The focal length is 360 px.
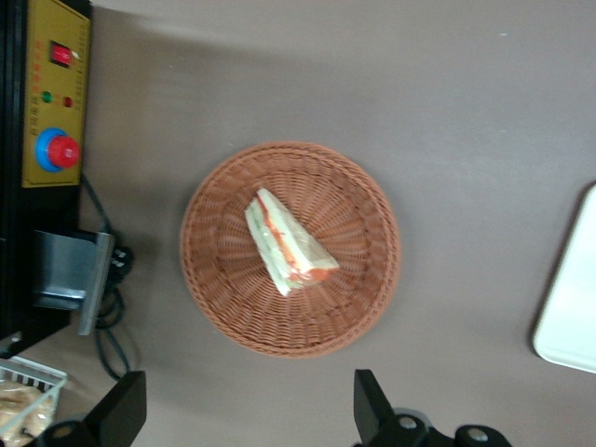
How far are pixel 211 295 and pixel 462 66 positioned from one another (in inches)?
17.89

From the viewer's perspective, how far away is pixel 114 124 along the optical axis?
1.730 ft

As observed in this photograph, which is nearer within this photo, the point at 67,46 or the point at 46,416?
the point at 67,46

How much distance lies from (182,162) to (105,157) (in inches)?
4.77

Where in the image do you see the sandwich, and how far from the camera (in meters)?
(286, 246), 0.421 meters

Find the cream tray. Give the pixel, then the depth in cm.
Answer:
(570,317), 49.3 cm

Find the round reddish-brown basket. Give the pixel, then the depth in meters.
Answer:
(200, 271), 0.504 meters

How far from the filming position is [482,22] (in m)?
0.453

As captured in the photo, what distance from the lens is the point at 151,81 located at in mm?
512

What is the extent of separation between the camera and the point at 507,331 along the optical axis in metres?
0.510

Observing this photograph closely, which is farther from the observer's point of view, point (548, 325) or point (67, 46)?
point (548, 325)

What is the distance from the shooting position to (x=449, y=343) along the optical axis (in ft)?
1.714

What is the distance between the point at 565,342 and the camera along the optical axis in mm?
500

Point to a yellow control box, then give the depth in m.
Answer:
[56, 102], 0.462 m

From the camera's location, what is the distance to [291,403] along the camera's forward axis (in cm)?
56.6

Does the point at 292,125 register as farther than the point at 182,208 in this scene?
No

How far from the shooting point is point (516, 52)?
0.454 m

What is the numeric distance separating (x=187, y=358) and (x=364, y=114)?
1.500 feet

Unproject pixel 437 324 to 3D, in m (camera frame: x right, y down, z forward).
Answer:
(0.198, 0.139, 0.520)

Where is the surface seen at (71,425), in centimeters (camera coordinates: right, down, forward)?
(-6.5, 5.5, 10.1)

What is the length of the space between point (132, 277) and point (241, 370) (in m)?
0.224
